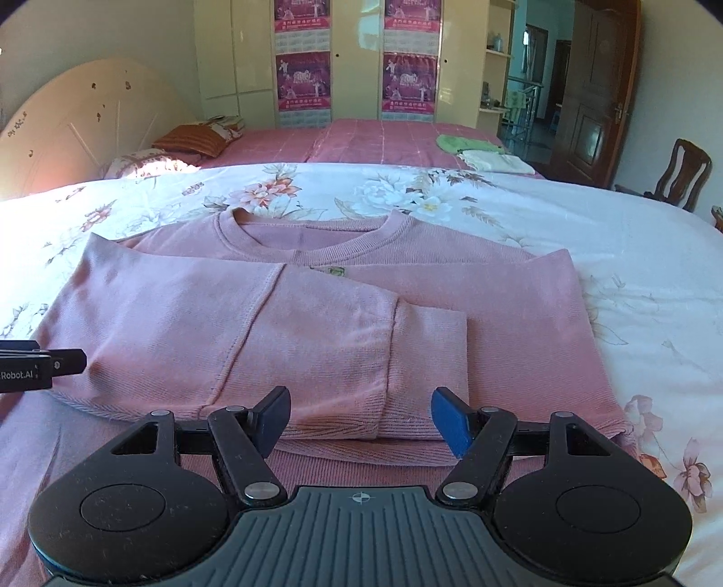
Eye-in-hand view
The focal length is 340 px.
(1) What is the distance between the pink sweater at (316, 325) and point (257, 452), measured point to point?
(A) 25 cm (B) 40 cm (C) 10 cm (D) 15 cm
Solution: D
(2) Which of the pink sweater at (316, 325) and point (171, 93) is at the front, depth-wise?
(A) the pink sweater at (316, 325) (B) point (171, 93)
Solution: A
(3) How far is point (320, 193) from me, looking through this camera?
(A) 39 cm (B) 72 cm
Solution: A
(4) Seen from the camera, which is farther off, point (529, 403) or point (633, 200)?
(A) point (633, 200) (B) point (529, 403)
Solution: A
